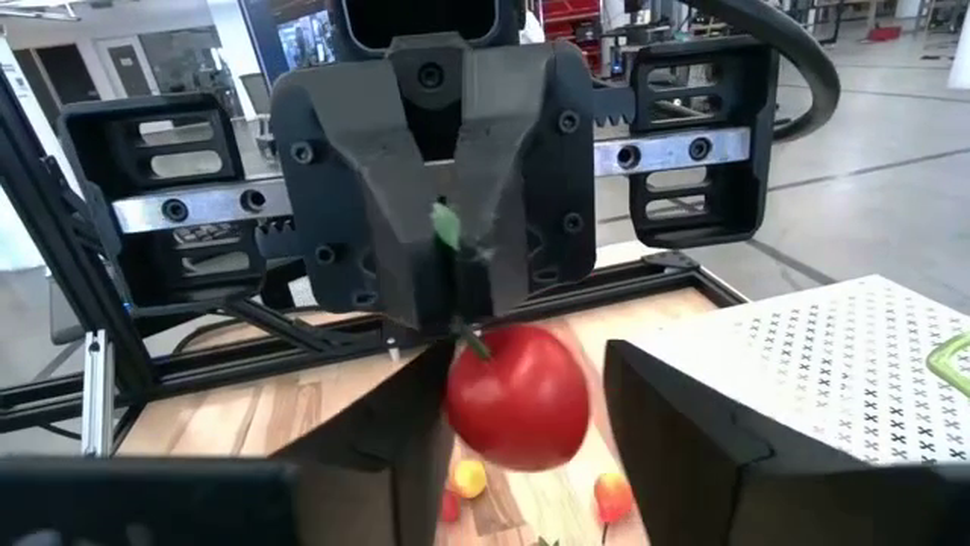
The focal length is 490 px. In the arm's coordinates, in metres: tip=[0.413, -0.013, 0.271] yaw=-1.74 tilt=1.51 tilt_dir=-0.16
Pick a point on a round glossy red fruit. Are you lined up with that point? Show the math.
Round glossy red fruit: pixel (519, 396)
Going straight down, the gripper lands at: (532, 358)
Offset right in the picture: about -0.003 m
Offset up in the picture: about -0.025 m
Picture right, in the arm's axes = (cos(yaw), sin(yaw)) = (cos(-1.74), sin(-1.74)) = (-0.168, -0.986)
Picture up, in the arm's axes = (-sin(yaw), cos(yaw)) = (0.986, -0.168)
Move = offset right * picture right + offset up * picture up = -0.003 * (-0.168, -0.986) + (-0.025) * (0.986, -0.168) = (-0.024, 0.007) m
Goal = tip + move = (0.413, -0.013) + (-0.024, 0.007) = (0.389, -0.006) m
Distance to move = sqrt((-0.024)^2 + 0.007^2) = 0.025 m
Lined up (within 0.02 m)? 0.025 >= 0.02, so no
